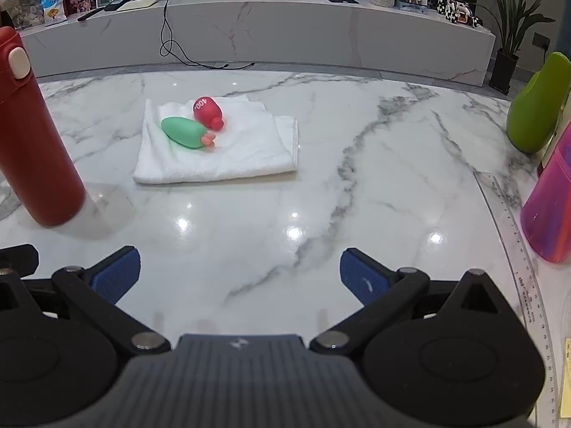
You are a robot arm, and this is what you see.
In the comparison between the folded white towel and the flask, the closer to the camera is the flask.
A grasp on the small green bottle @ (x=184, y=132) requires a jaw opening of about 26 mm.
The real-world distance between the small red bottle @ (x=208, y=112) and the folded white towel @ (x=222, y=148) is approximately 48 mm.
